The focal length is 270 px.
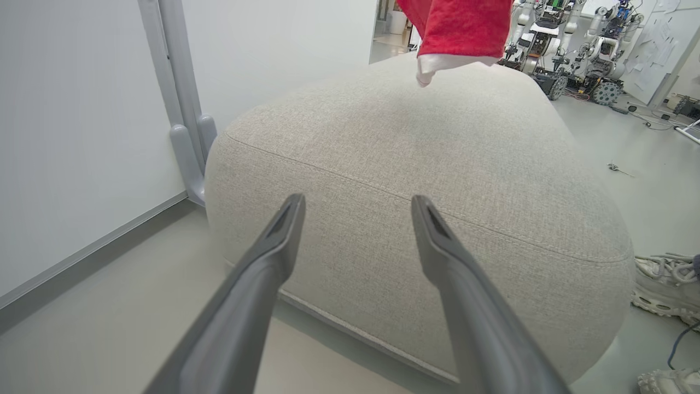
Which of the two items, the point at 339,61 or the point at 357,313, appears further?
the point at 339,61

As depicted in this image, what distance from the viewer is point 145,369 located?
0.427m

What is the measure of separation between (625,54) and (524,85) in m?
2.776

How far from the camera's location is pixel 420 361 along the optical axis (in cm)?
38.1

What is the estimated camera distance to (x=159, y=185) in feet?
2.033

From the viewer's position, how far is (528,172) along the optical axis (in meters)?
0.322

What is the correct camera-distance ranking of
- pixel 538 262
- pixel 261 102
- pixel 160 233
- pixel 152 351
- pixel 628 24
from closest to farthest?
pixel 538 262 < pixel 152 351 < pixel 160 233 < pixel 261 102 < pixel 628 24

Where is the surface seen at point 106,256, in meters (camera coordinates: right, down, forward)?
(-0.559, 0.107, 0.588)

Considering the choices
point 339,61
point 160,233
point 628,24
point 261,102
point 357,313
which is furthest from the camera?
point 628,24

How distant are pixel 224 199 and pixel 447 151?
32.6cm

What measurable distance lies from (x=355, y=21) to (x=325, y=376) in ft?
4.146

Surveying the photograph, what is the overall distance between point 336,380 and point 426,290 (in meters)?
0.277

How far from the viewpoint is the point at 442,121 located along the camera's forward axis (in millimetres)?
399

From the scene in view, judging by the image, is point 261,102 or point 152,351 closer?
point 152,351

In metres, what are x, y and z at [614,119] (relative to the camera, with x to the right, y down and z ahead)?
(2.392, -0.824, 2.292)

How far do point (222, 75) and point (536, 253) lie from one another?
2.476 ft

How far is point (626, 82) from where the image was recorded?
2366 mm

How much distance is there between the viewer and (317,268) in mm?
369

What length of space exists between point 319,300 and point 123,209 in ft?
1.620

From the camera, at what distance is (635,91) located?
233.0 centimetres

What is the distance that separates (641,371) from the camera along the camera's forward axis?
0.535 m

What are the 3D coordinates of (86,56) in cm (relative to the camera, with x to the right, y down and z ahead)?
(-44.2, -25.8, 41.5)

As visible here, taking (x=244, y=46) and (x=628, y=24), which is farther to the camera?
(x=628, y=24)
